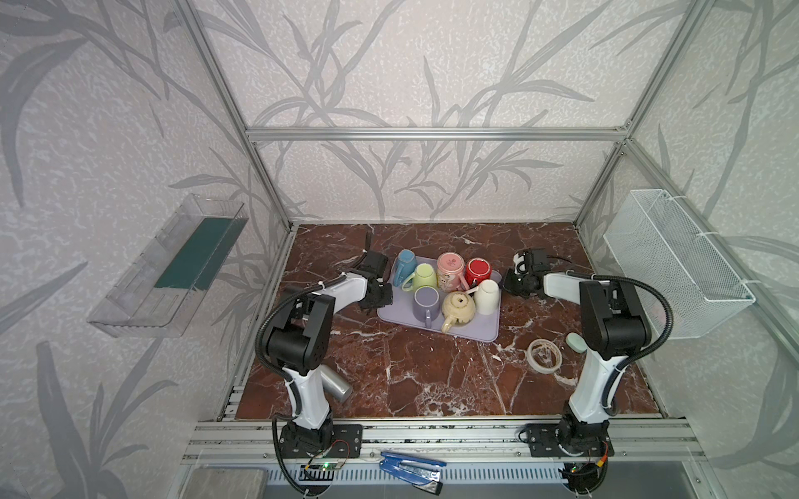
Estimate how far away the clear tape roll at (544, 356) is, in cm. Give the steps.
Real size ~ 10.2 cm
Edge pixels: (544, 339), (544, 374)
Size in pixels = 374 - 339 = 35 px
Focal length ~ 310 px
Depth = focal length * real size / size in pixels = 310 * 10.2 / 35 = 90.3 cm
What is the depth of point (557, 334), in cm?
94.0
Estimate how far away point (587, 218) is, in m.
1.231
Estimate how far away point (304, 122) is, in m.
0.956
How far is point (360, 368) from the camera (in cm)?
87.4
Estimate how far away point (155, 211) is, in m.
0.672
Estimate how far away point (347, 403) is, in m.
0.812
